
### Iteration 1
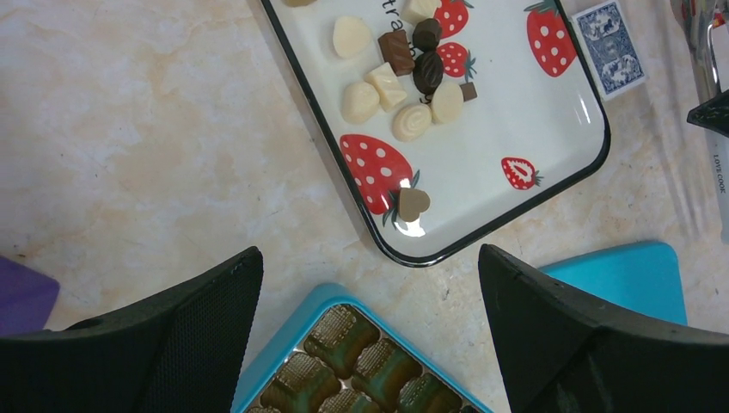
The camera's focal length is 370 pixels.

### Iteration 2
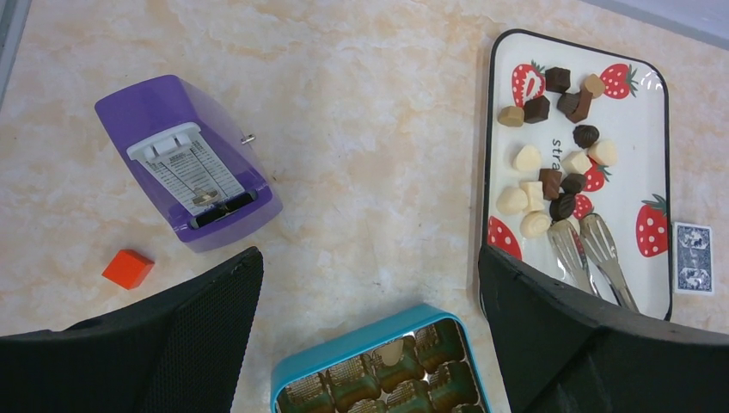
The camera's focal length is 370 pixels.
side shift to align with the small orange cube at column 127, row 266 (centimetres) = left 20
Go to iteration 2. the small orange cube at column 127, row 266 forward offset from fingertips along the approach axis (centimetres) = 8
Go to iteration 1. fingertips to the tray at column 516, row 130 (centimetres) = 26
